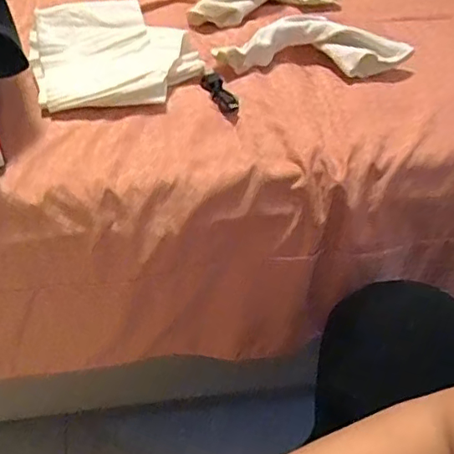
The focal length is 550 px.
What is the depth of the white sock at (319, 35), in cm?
55.1
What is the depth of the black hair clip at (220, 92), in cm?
52.2
